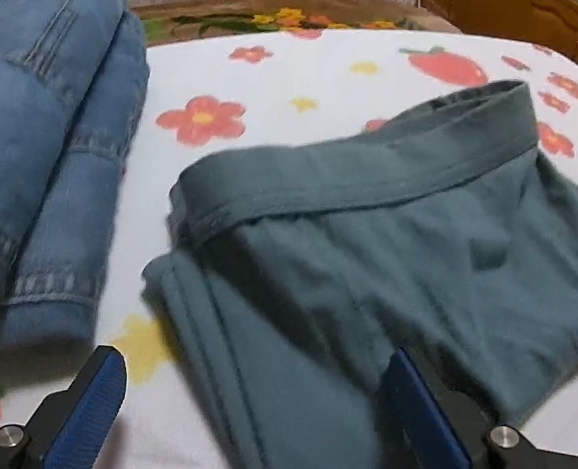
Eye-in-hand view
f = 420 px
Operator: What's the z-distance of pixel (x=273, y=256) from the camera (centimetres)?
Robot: ~13.7 cm.
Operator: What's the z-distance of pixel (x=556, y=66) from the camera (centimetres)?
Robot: ~38.6 cm.
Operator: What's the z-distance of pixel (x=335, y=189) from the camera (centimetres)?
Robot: ~15.4 cm.
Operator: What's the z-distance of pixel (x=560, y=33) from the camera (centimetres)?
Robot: ~119.0 cm.
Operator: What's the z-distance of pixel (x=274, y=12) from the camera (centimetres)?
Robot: ~112.1 cm.
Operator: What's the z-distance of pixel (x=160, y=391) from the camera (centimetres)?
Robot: ~13.4 cm.
